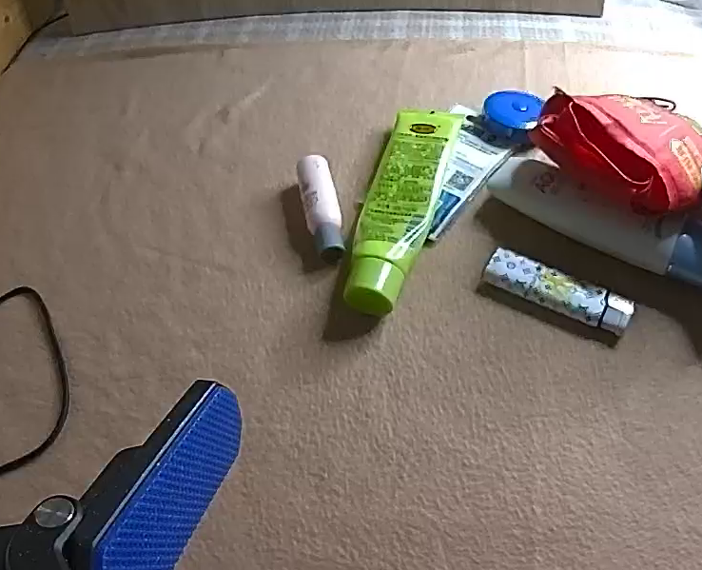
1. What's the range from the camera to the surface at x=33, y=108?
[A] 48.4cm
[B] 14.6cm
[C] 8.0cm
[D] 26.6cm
[A] 48.4cm
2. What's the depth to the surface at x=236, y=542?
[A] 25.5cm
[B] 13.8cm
[A] 25.5cm
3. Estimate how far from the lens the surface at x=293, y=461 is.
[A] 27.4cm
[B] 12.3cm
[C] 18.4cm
[A] 27.4cm
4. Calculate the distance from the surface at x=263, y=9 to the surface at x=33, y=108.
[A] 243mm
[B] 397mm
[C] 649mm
[A] 243mm
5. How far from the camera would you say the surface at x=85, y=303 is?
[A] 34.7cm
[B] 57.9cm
[A] 34.7cm
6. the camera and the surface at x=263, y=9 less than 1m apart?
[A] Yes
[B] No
[A] Yes
